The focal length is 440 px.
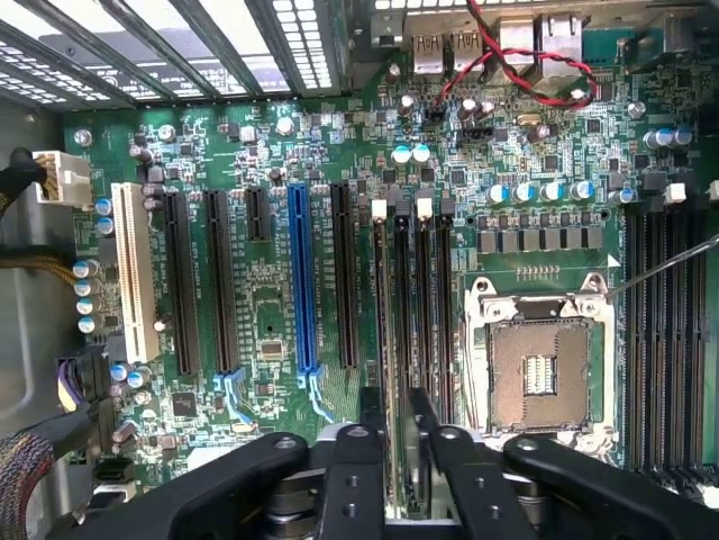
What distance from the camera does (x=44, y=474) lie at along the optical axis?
6.21 inches

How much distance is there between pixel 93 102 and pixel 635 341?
0.943 feet

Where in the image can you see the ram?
(393,441)

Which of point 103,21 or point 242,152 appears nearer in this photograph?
point 103,21

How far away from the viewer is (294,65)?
0.570ft

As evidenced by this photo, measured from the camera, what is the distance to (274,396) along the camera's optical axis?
0.23m

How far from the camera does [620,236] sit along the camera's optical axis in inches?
8.60

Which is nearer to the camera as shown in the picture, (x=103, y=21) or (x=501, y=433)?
(x=103, y=21)

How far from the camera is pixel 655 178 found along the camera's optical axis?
0.21 m

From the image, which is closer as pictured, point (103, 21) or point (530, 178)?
point (103, 21)

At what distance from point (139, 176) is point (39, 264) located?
61mm

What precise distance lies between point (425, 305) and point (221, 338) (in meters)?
0.10

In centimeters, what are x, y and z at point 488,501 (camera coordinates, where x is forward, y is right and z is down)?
(7.7, 2.3, 4.0)

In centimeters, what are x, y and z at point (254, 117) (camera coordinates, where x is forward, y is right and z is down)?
(21.6, -5.1, -7.7)

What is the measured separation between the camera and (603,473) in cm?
8.9

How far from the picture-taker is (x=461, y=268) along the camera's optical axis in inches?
8.68

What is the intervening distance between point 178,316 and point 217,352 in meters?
0.03

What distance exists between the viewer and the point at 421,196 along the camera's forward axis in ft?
0.70
